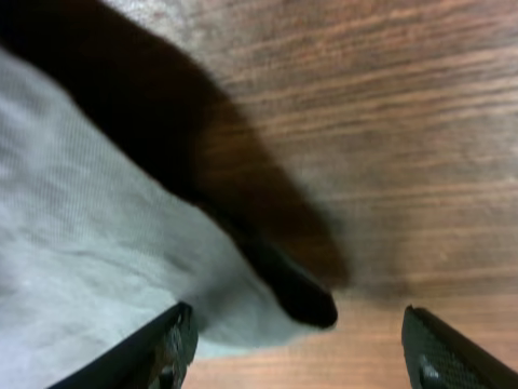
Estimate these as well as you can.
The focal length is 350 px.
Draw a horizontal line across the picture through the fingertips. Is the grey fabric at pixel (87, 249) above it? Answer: yes
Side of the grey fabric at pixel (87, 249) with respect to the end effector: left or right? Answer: left
